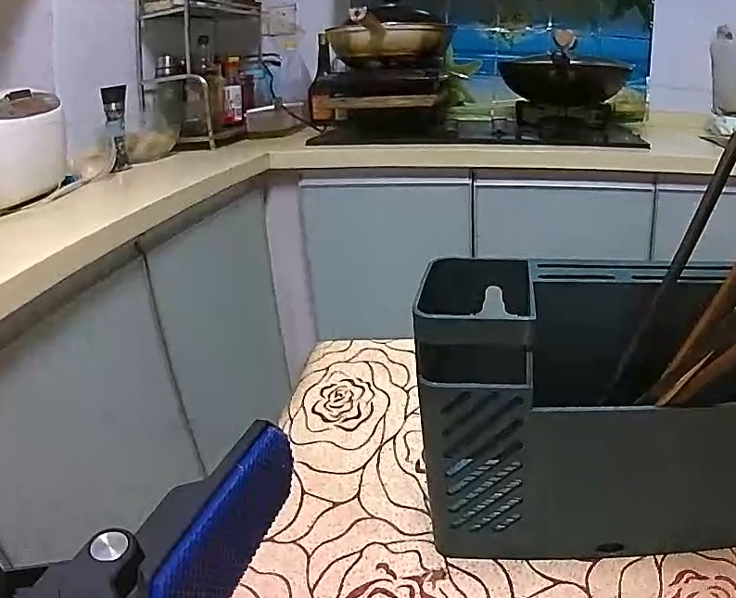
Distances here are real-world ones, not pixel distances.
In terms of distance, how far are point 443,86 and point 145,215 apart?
792 millimetres

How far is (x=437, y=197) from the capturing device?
1.13 metres

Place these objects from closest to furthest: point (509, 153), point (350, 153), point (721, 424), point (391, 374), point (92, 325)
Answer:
1. point (721, 424)
2. point (391, 374)
3. point (92, 325)
4. point (509, 153)
5. point (350, 153)

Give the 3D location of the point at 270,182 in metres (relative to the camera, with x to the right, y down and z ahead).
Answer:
(-0.218, -0.246, 1.212)

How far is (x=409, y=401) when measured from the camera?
489 millimetres

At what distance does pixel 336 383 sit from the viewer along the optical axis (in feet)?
1.74

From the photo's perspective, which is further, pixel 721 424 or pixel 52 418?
pixel 52 418

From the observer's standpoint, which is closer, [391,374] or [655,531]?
[655,531]

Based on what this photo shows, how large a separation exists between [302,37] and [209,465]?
1.23 metres

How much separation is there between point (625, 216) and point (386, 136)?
53.4 cm

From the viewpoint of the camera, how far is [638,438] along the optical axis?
257 mm

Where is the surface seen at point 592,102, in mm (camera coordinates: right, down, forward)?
(509, -462, 1200)

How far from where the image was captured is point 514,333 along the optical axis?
24.9cm

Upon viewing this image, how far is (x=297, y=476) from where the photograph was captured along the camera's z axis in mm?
409

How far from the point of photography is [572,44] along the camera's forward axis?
46.85 inches

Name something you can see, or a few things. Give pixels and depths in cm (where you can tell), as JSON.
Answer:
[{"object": "kitchen counter", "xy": [7, 248]}, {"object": "dark grey utensil holder", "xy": [592, 451], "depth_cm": 26.6}]

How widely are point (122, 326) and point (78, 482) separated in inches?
8.96

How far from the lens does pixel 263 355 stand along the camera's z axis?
1.25m
